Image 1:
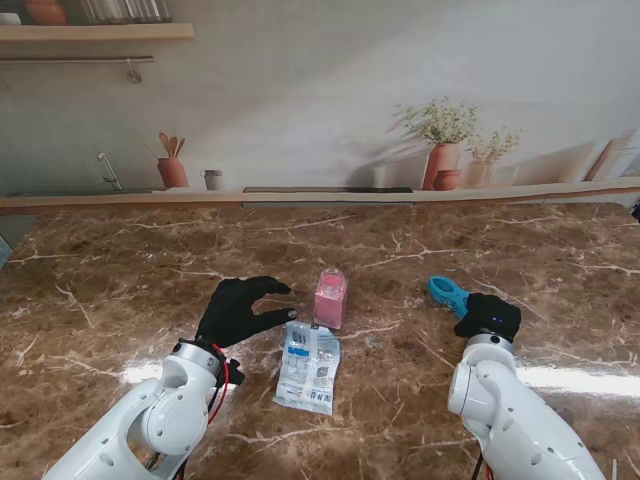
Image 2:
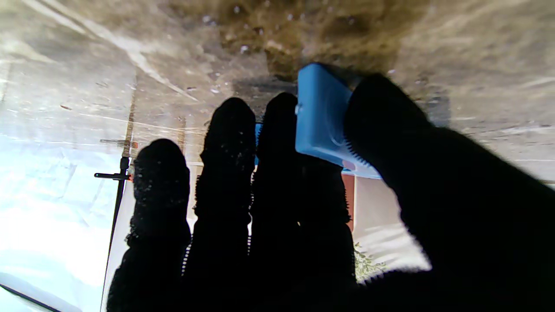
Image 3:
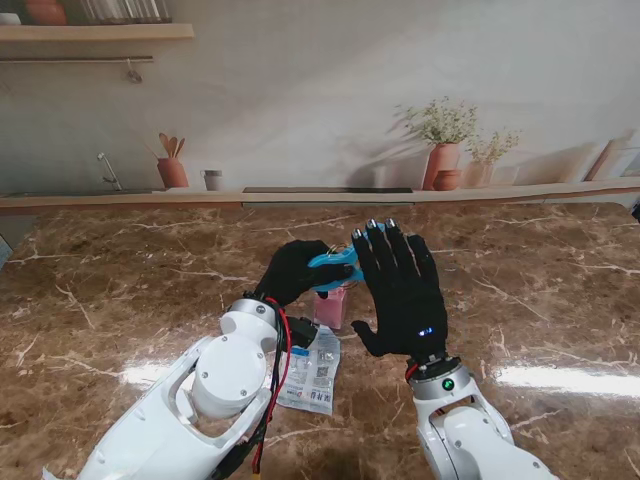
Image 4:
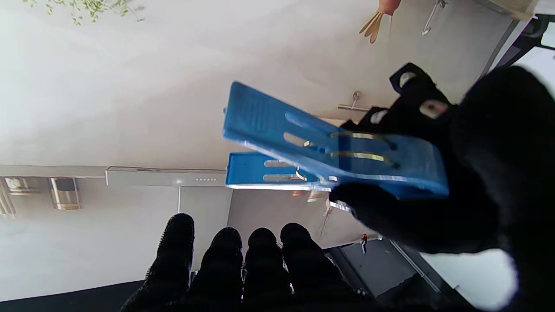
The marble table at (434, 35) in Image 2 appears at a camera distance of 6 centimeters.
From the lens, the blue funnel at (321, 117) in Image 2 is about 8 centimeters away.
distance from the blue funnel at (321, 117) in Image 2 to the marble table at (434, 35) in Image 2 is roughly 4 centimeters
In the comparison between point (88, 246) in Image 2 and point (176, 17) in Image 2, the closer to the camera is point (176, 17) in Image 2.
